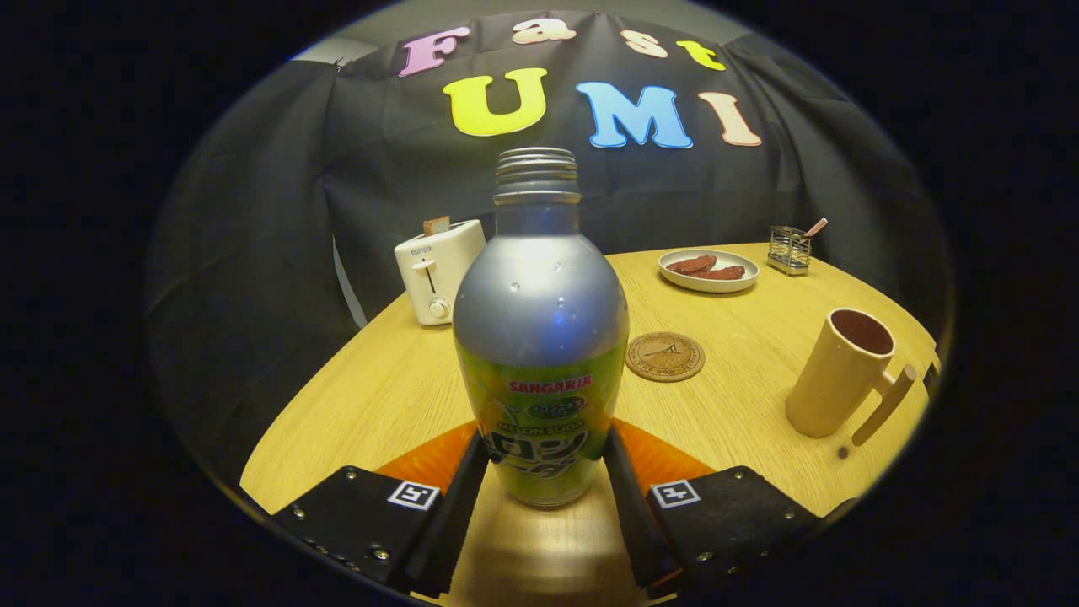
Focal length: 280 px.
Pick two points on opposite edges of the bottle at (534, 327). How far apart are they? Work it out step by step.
True size ~ 5.9 cm
Edges: (457, 347), (627, 305)
Size in the image = sqrt((627 - 457)**2 + (347 - 305)**2) = 175 px
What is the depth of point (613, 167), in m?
0.67
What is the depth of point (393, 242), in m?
0.71
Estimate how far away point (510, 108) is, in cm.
57.2
